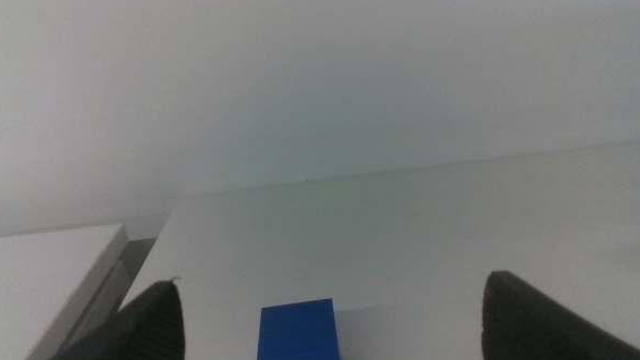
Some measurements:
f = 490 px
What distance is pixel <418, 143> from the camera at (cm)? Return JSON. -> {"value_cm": 62.5}
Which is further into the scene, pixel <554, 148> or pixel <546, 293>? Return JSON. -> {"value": "pixel <554, 148>"}
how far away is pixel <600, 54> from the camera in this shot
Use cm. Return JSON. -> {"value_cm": 58.0}
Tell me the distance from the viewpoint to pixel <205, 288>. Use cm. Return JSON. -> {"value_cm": 46.7}
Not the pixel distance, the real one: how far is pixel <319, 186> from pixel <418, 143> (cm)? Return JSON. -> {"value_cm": 13.8}
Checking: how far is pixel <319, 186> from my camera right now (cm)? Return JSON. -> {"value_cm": 63.8}
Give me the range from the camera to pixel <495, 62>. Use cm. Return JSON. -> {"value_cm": 58.2}
